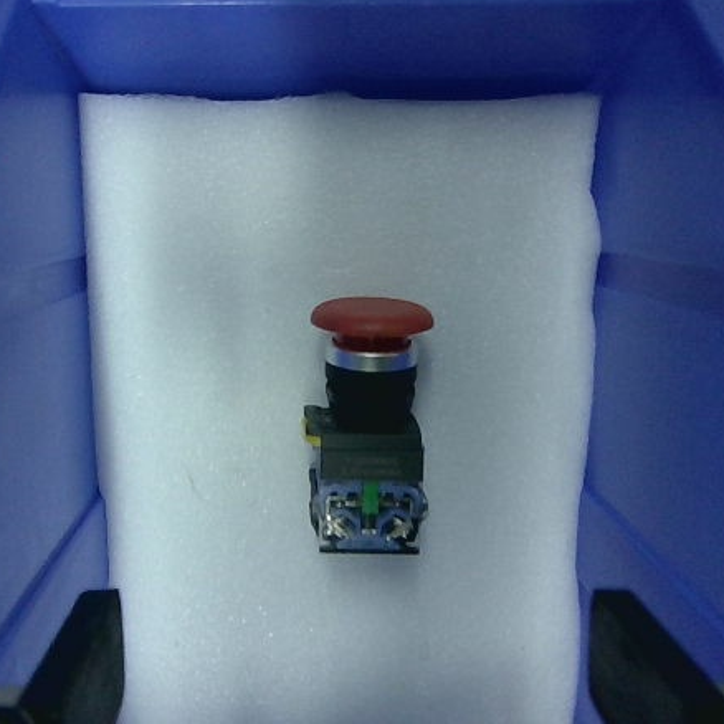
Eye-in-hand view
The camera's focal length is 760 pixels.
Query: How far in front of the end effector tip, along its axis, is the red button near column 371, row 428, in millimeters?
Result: About 84 mm along the axis.
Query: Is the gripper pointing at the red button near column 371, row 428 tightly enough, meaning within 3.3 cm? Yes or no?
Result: Yes.
